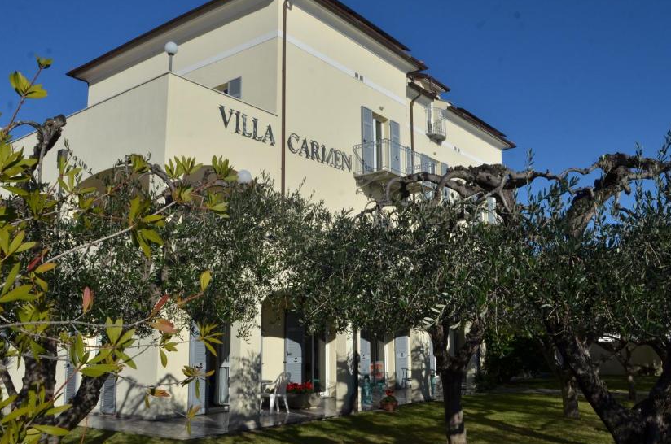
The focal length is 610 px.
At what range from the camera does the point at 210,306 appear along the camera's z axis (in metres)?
8.64

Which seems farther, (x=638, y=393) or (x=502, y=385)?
(x=502, y=385)

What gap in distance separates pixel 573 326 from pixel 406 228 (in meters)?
2.37

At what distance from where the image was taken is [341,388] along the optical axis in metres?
15.4

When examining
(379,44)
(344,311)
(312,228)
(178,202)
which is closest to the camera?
(178,202)

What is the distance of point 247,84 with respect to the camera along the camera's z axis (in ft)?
50.5

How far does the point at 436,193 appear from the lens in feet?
25.1

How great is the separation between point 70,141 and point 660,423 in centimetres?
1322

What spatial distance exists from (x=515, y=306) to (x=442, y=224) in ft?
5.27

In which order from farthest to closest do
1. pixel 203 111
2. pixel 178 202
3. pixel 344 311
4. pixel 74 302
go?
1. pixel 203 111
2. pixel 344 311
3. pixel 74 302
4. pixel 178 202

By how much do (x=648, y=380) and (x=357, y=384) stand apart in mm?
15093

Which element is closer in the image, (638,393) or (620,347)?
(620,347)

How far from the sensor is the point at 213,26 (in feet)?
53.8

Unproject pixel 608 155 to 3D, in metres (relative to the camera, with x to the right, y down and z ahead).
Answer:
(3.01, -0.73, 6.66)

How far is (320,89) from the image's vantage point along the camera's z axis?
1594 cm

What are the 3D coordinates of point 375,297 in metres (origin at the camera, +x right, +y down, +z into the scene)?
(0.47, 0.88, 7.18)

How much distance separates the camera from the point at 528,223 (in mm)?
5926

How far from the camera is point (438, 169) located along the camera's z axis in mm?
20851

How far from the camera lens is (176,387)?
13429mm

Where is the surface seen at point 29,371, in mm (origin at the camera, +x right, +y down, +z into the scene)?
(-3308, 1620, 6772)

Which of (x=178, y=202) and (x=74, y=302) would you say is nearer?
(x=178, y=202)

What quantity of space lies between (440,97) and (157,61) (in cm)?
987

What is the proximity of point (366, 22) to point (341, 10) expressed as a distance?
1.19 m
